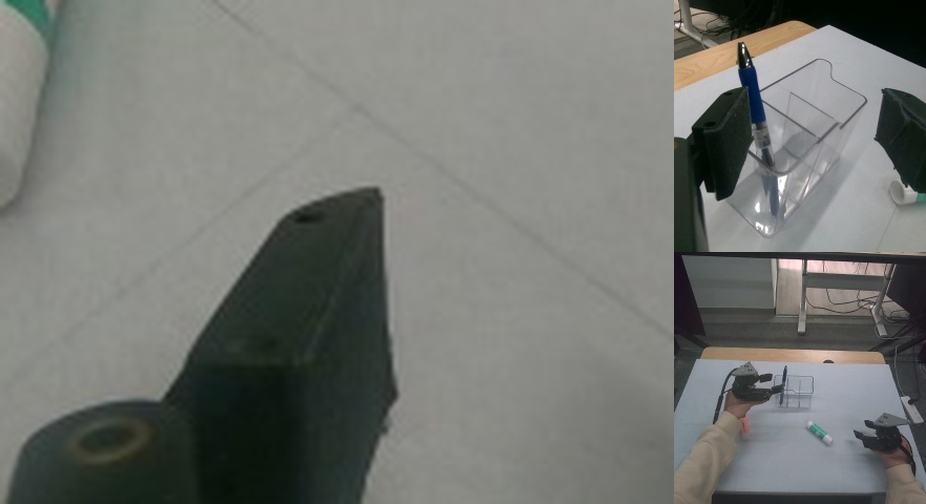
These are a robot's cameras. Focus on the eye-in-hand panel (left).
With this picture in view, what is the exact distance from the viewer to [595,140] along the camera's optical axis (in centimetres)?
15.7

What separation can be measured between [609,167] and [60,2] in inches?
4.12

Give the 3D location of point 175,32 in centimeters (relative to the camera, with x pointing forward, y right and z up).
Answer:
(18.1, -2.8, 3.9)

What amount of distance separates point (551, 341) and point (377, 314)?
47 millimetres

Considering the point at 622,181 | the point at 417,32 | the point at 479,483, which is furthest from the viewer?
the point at 417,32

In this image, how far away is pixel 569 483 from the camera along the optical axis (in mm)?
128

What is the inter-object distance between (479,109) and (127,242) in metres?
0.060

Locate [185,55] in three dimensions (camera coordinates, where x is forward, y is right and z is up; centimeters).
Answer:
(17.7, -2.5, 3.5)

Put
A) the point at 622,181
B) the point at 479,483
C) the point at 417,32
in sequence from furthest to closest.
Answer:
the point at 417,32 > the point at 622,181 > the point at 479,483

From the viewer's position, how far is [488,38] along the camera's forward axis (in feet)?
0.564

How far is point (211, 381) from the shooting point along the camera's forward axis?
0.076 metres

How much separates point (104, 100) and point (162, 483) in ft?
0.379

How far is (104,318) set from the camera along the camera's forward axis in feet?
0.496

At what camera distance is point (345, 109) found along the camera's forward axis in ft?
0.547

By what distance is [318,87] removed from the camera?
0.558 ft

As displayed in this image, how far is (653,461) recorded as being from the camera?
128 millimetres

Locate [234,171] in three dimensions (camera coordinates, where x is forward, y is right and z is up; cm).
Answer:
(16.2, -1.6, 1.3)

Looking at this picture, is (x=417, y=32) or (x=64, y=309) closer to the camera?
(x=64, y=309)

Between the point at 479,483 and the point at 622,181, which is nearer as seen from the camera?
the point at 479,483

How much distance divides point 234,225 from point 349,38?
0.141 ft

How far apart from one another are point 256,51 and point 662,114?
0.072 metres

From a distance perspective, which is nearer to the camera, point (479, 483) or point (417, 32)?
point (479, 483)

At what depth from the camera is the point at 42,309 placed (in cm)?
15.3
